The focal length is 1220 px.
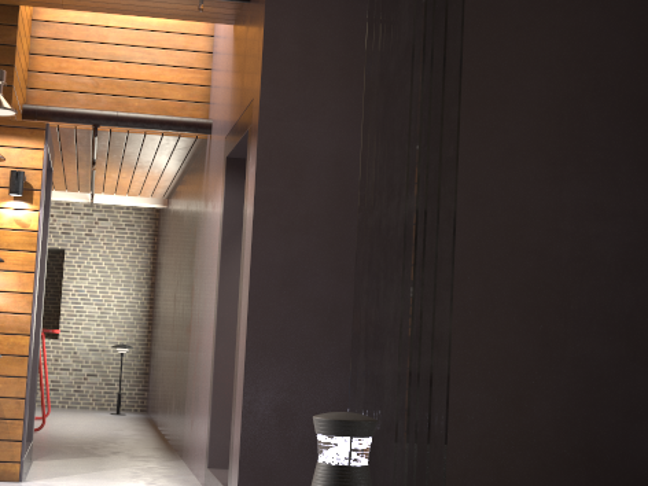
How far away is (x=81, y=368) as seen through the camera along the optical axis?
50.6ft

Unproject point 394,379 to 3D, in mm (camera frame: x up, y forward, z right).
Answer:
(-598, 5372, 308)

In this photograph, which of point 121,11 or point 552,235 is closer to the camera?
point 552,235

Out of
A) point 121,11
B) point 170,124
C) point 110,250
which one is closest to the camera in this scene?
point 121,11

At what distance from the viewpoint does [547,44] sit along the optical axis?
684cm

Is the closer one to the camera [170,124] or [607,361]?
[607,361]

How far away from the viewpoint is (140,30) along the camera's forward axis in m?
9.40

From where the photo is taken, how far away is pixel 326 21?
21.7 feet

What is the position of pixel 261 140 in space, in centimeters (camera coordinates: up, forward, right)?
(55, 649, -34)

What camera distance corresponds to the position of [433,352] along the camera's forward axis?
211 inches

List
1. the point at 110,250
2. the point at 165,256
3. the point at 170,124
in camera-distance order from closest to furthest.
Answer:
the point at 170,124, the point at 165,256, the point at 110,250

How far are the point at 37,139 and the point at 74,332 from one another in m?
7.94

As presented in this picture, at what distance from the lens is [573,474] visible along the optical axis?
21.9 feet

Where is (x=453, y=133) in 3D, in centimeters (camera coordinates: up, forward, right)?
(49, 551, 58)

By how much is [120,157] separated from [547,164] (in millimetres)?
4895

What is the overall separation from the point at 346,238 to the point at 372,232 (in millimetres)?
575

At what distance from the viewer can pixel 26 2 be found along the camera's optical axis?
7724 millimetres

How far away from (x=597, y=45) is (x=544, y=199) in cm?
94

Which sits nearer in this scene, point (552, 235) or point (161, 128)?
point (552, 235)

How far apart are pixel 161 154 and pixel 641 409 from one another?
5029 mm

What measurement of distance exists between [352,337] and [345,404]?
1.37 ft

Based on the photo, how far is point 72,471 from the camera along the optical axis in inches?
332

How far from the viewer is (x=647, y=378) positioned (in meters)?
6.80
